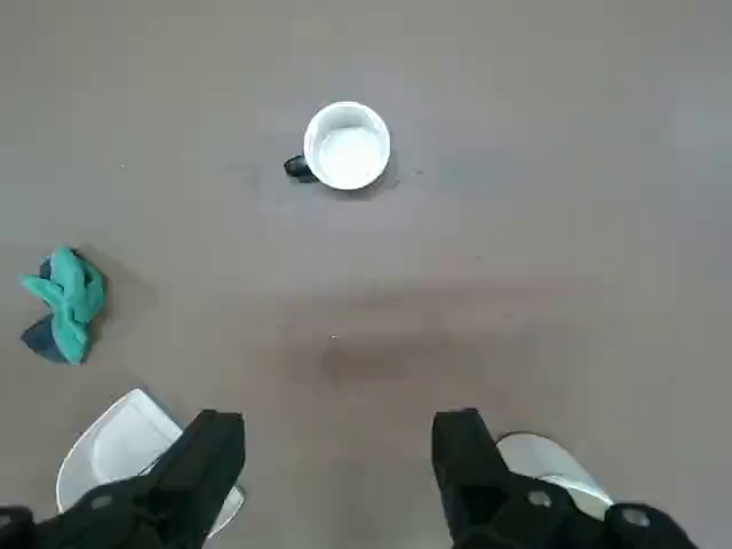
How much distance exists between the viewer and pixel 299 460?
2.081 ft

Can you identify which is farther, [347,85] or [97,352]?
[97,352]

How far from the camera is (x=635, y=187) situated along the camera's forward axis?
0.583 metres

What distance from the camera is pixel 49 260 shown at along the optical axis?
0.562 meters

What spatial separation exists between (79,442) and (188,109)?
1.537ft

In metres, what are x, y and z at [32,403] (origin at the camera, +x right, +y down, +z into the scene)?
(-0.474, 0.174, 0.616)

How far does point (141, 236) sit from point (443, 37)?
0.467 meters

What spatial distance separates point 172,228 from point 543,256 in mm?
498

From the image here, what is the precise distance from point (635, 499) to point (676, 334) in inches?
9.96

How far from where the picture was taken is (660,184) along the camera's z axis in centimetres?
58.4

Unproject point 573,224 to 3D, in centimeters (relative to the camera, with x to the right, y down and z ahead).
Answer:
(27.3, -7.3, 59.0)

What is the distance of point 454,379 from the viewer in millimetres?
619

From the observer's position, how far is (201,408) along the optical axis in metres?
0.618

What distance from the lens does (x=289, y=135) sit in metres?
0.567

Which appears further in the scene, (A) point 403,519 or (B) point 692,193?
(A) point 403,519

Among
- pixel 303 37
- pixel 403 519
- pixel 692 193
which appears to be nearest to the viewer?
pixel 303 37

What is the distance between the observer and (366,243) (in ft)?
1.933
